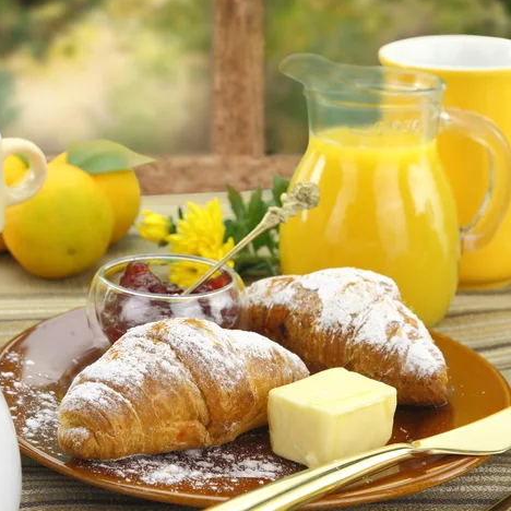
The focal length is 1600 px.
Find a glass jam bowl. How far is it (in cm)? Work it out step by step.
Pixel: (156, 306)
Edges: (87, 299), (244, 294)
Size in the image = sqrt((244 - 87)**2 + (299 - 294)**2) = 157 px
Real size ~ 7.6 cm
Distance from the camera = focal length * real size / size in the image = 1600 * 7.6 / 157 = 77.5 cm
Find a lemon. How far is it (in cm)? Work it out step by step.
Pixel: (60, 225)
Edges: (25, 269), (95, 182)
Size in the image = sqrt((95 - 25)**2 + (269 - 182)**2) = 112 px
Real size ~ 6.4 cm
Distance from the camera = focal length * real size / size in the image = 1600 * 6.4 / 112 = 91.4 cm
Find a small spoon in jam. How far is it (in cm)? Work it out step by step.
Pixel: (269, 222)
Edges: (181, 294), (317, 185)
Size in the image = sqrt((317 - 181)**2 + (294 - 185)**2) = 174 px
Real size ~ 8.7 cm
Distance from the camera = focal length * real size / size in the image = 1600 * 8.7 / 174 = 80.0 cm
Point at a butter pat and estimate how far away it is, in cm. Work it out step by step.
Pixel: (330, 416)
Edges: (270, 427), (396, 404)
Size in the image = sqrt((396 - 270)**2 + (427 - 404)**2) = 128 px
Real size ~ 5.6 cm
Distance from the camera = focal length * real size / size in the image = 1600 * 5.6 / 128 = 70.0 cm
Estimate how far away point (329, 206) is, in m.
0.876
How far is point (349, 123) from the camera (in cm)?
87.6
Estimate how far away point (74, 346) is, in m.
0.809
